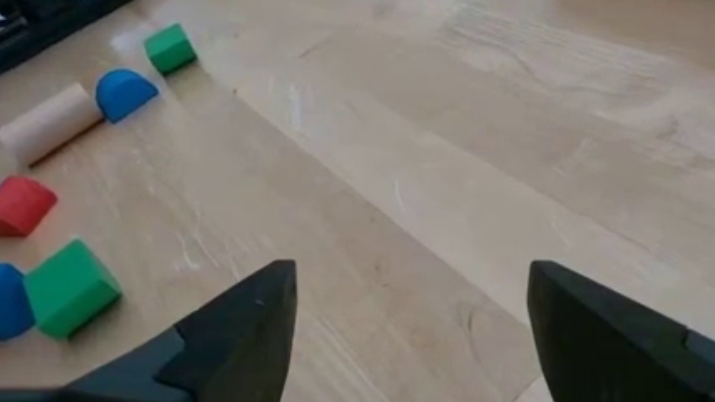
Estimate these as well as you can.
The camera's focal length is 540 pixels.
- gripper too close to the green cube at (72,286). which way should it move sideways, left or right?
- right
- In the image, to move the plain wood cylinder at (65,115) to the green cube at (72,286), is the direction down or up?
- down
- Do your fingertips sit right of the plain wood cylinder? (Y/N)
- Y
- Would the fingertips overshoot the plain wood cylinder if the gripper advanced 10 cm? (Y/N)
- N
